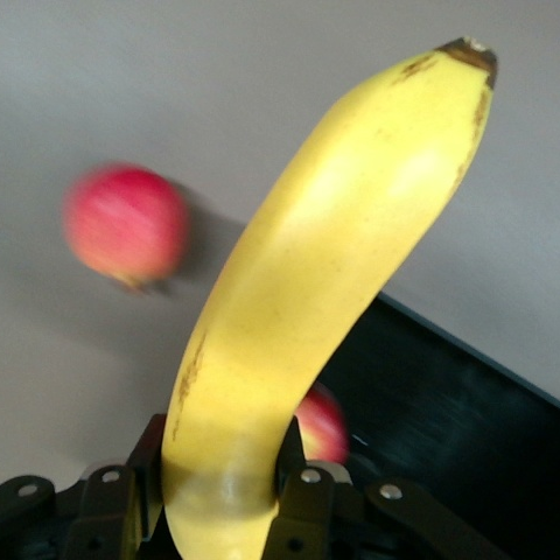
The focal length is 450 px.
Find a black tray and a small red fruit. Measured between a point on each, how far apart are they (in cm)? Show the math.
Black tray: at (457, 431), depth ≈ 38.3 cm
Small red fruit: at (127, 224), depth ≈ 28.0 cm
Gap in the image plane ≈ 30.0 cm
Depth gap = 38.3 - 28.0 = 10.3 cm
Straight-line distance = √(gap in the image plane² + depth gap²) = √(30.0² + 10.3²) = 31.7 cm
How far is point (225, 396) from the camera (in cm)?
11.5
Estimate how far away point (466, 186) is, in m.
0.337
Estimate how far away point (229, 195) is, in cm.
34.3
